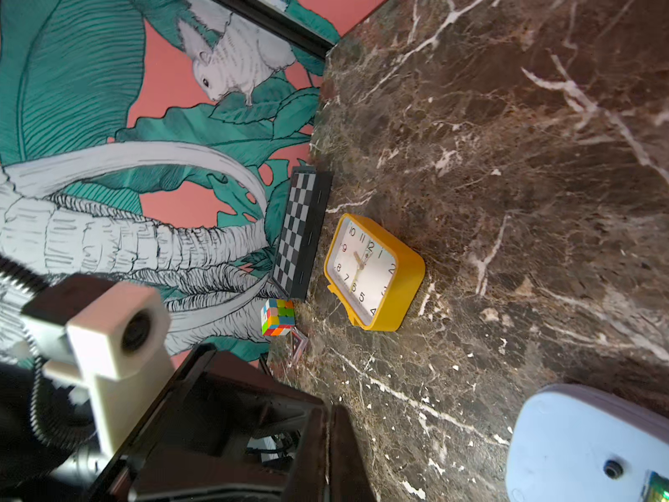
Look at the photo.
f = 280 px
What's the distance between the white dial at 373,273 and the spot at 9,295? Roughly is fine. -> ~642 mm
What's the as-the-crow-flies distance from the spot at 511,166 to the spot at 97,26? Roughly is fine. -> I get 680 mm.
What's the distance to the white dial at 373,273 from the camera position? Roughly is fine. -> Roughly 352 mm from the viewpoint.
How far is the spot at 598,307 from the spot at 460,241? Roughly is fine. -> The distance is about 116 mm.
